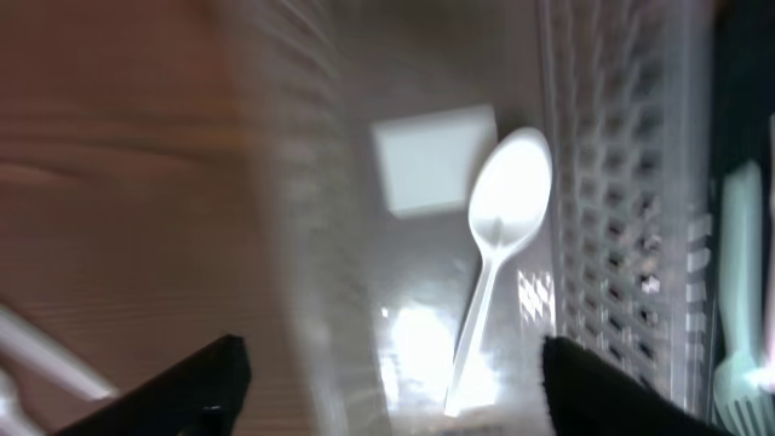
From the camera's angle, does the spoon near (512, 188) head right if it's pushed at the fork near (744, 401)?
Yes
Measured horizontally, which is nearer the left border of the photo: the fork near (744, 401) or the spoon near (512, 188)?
The spoon
